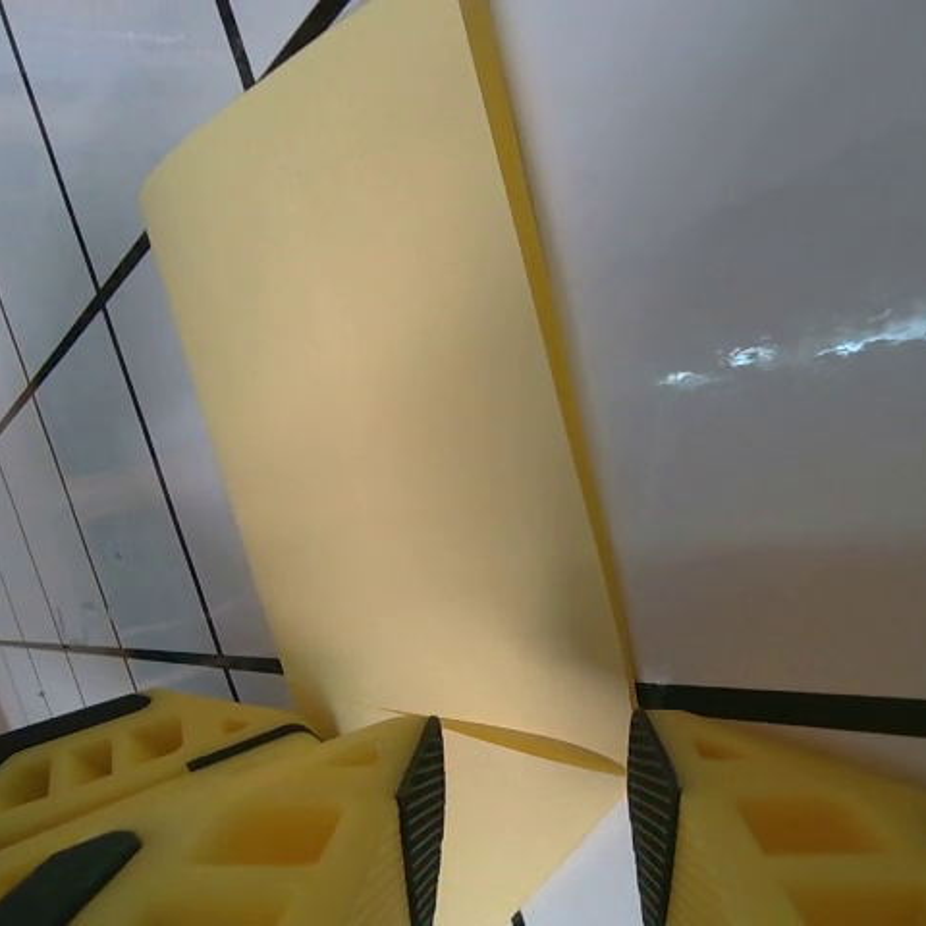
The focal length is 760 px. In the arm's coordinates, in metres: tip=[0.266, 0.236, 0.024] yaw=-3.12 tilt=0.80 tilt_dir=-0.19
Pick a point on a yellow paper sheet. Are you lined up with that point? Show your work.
Yellow paper sheet: pixel (334, 230)
Spot straight below the gripper: (600, 710)
Gap right in the picture: about -0.050 m
Gap up in the picture: about 0.062 m
Picture right, in the arm's axes = (cos(yaw), sin(yaw)) = (cos(-3.12), sin(-3.12)) = (-1.000, -0.022)
Picture up, in the arm's axes = (-sin(yaw), cos(yaw)) = (0.022, -1.000)
Move = gap right * picture right + gap up * picture up = -0.050 * (-1.000, -0.022) + 0.062 * (0.022, -1.000) = (0.051, -0.061) m
New position = tip + move = (0.266, 0.236) + (0.051, -0.061) = (0.317, 0.175) m
Distance to move = sqrt(0.051^2 + (-0.061)^2) = 0.080 m
Lined up (within 0.02 m)? 0.080 >= 0.02, so no
